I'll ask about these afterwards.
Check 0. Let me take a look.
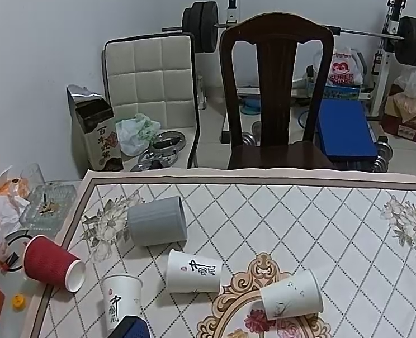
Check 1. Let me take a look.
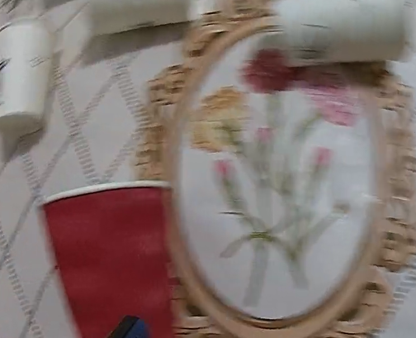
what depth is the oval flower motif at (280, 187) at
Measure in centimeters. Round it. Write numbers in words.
twenty-four centimetres
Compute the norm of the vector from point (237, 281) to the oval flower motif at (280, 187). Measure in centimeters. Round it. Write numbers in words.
seven centimetres
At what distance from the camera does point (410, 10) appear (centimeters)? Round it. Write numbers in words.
twenty-six centimetres
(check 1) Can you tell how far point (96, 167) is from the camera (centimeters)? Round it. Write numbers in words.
twenty-eight centimetres
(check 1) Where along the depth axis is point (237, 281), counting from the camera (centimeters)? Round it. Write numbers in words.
twenty-three centimetres
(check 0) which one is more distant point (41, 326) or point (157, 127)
point (157, 127)
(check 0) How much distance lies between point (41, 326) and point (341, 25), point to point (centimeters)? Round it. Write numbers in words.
two hundred forty-one centimetres
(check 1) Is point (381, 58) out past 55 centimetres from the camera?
no
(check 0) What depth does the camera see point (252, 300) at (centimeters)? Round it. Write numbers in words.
fifty-six centimetres
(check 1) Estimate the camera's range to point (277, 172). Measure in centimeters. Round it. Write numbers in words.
twenty-five centimetres
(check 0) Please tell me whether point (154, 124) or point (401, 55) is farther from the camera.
point (401, 55)
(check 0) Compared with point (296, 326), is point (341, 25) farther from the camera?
yes
